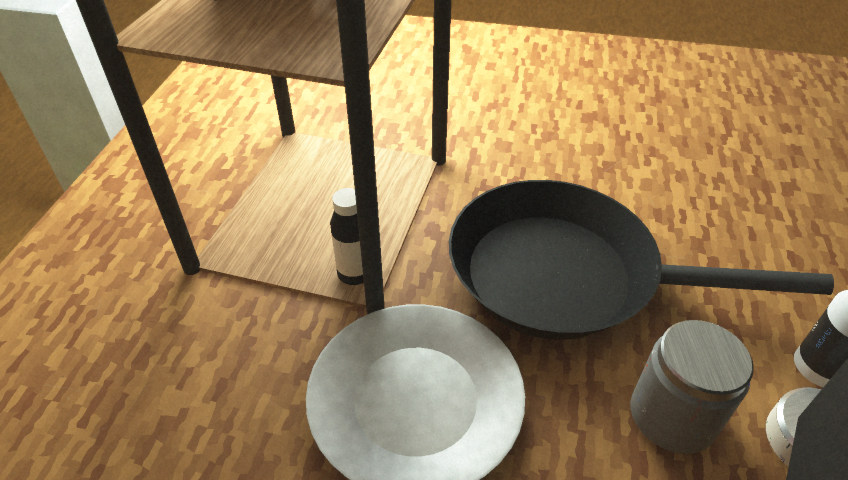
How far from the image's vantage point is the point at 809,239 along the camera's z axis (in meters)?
0.801

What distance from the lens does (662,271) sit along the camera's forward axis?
2.310ft

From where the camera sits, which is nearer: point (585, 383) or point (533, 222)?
point (585, 383)

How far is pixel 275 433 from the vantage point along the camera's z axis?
2.015 ft

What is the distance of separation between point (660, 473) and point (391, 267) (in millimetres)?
358

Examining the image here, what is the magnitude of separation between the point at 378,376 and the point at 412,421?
62 mm

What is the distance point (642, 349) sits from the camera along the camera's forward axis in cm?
68.4

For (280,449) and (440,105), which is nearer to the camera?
(280,449)

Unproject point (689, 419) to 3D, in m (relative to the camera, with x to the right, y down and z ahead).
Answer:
(0.231, 0.156, 0.554)

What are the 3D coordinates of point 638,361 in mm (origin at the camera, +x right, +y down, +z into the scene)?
(227, 128, 673)

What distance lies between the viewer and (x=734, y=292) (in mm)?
740

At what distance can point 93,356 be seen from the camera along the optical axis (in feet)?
2.216

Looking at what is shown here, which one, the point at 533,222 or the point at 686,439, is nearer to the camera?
the point at 686,439

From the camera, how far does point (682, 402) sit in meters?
0.544

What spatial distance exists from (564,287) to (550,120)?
341 millimetres

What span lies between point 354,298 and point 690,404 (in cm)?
36.4

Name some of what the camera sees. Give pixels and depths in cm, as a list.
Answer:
- plate (415, 397): 63.8 cm
- bottle (346, 237): 68.3 cm

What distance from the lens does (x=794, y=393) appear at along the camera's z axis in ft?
1.991
